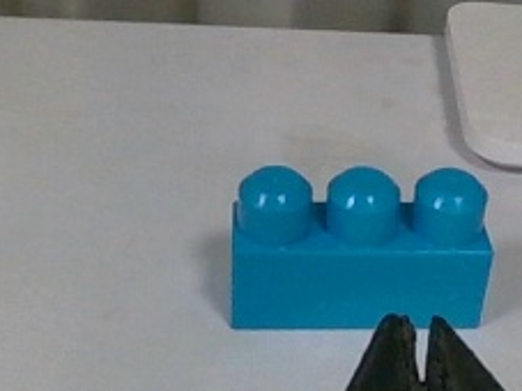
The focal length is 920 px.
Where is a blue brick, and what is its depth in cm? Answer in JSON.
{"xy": [350, 258], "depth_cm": 33.6}
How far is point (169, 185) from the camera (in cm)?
43.6
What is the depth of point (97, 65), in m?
0.536
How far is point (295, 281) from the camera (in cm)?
34.1
